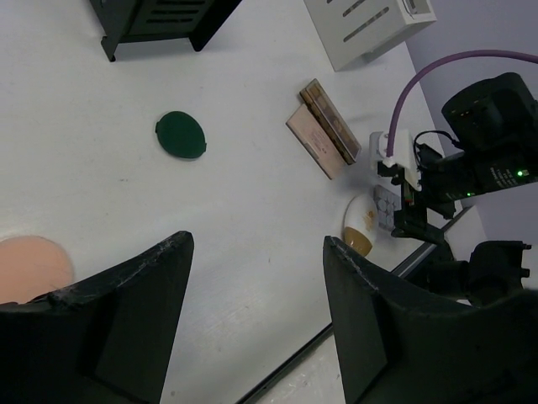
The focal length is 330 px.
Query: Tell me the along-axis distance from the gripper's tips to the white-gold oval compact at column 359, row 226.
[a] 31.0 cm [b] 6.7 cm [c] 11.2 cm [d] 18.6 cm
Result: d
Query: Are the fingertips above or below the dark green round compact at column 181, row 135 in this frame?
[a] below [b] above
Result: a
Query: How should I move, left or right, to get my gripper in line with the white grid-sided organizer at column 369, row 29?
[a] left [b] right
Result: b
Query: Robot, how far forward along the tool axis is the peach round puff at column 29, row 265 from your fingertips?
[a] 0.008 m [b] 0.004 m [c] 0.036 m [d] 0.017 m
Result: c
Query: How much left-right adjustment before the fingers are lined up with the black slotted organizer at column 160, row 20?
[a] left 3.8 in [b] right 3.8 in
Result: a
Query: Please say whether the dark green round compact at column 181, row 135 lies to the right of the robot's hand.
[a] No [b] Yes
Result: a
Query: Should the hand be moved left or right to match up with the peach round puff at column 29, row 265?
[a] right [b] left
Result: b
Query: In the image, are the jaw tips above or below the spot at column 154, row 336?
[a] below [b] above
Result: b
